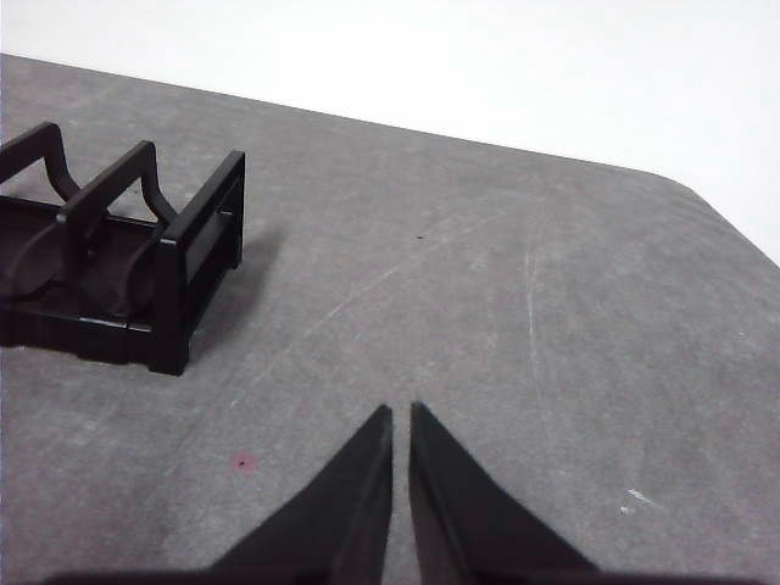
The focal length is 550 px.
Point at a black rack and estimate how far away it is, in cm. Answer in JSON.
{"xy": [99, 285], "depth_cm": 27.2}
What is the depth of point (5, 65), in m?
0.609
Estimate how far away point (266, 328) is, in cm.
32.5
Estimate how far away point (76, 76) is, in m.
0.622
